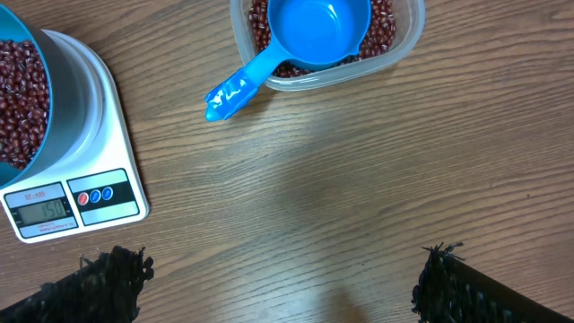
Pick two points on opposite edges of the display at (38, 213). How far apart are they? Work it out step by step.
True span ≈ 4.9 cm
Endpoints: (22, 217), (63, 207)
Span in pixels = √((63 - 22)² + (217 - 207)²) = 42 px
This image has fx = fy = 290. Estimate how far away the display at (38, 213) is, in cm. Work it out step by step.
Distance from the camera = focal length × true span / span in pixels = 290 × 4.9 / 42 = 33.8 cm
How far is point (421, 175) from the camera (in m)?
0.323
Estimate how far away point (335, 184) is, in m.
0.327
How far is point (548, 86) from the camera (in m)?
0.311
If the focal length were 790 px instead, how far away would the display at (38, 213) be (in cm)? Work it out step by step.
Distance from the camera = focal length × true span / span in pixels = 790 × 4.9 / 42 = 92.2 cm
